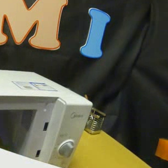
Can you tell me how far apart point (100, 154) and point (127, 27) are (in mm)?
709

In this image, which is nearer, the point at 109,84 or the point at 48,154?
the point at 48,154

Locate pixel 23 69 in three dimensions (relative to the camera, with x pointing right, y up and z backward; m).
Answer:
(-0.223, 0.065, -0.650)

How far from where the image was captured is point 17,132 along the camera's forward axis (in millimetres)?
377

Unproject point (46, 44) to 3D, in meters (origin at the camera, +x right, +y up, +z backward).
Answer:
(-0.131, 0.176, -0.679)

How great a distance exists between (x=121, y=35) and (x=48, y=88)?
667 millimetres

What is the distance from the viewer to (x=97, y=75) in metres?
0.884

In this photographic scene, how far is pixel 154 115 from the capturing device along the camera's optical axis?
0.997 m

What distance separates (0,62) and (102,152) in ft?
1.731

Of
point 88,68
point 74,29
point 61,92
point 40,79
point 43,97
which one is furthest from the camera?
point 88,68

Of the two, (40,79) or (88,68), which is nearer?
(40,79)

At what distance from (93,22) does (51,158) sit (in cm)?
69.2

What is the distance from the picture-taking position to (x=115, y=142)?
75.8cm

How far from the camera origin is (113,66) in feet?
3.022

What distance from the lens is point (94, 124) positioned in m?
0.730

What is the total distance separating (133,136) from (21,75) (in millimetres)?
854

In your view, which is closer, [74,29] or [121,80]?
[74,29]

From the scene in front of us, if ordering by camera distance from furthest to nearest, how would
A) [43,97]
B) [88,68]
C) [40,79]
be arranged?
1. [88,68]
2. [40,79]
3. [43,97]

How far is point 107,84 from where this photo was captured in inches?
37.22

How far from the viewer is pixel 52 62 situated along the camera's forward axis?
2.367 feet

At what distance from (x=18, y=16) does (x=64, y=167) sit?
570 mm

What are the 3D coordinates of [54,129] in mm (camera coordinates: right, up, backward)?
(-56, -99, -331)

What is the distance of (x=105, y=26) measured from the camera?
2.757 feet
